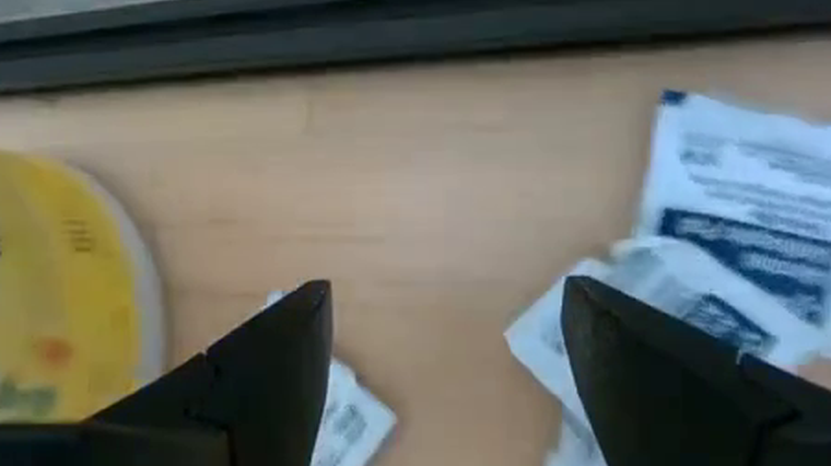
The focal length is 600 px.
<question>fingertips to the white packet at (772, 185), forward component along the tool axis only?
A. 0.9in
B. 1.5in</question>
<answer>A</answer>
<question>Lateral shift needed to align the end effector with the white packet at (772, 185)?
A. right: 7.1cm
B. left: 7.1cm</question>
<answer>A</answer>
